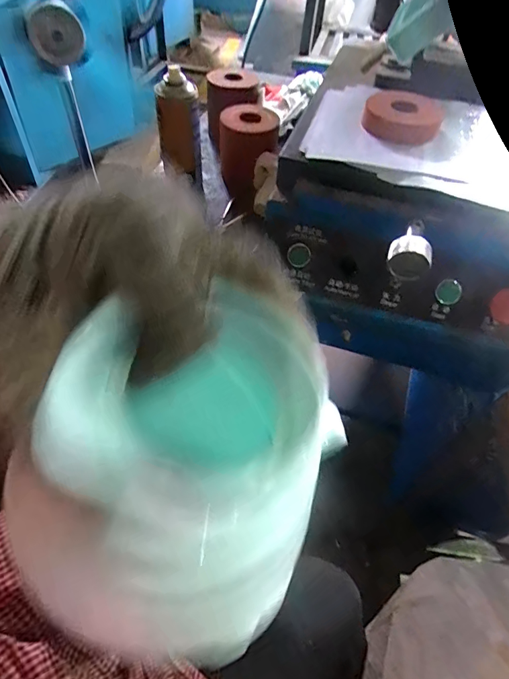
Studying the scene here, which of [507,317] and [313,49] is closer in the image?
[507,317]

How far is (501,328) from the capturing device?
0.505m

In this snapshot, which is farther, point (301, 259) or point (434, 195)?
point (301, 259)

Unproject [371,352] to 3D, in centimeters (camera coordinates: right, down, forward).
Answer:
(16.2, 1.8, 58.0)

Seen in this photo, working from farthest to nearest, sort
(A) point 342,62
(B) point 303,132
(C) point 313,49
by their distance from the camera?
(C) point 313,49 > (A) point 342,62 > (B) point 303,132

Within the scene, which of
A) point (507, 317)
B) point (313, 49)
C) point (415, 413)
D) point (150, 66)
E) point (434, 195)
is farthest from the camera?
point (150, 66)

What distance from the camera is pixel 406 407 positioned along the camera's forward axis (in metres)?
1.019

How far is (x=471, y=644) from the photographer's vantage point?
46.4cm

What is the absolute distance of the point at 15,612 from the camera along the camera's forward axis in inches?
15.24

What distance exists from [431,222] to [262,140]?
0.362 m

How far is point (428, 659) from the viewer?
47.1cm

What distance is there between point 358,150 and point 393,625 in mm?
579

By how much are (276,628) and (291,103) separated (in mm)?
994

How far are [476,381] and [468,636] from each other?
0.953 feet

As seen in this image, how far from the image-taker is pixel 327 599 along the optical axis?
1.259ft

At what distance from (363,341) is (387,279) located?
99 mm

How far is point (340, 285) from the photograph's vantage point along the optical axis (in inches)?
20.85

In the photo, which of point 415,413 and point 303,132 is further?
point 415,413

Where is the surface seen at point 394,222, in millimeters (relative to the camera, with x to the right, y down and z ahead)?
(159, -133, 476)

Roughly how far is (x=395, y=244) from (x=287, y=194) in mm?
152

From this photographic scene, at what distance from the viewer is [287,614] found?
1.249 feet

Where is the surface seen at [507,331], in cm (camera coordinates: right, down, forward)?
(30.5, -0.9, 50.4)

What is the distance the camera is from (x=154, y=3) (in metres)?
2.051
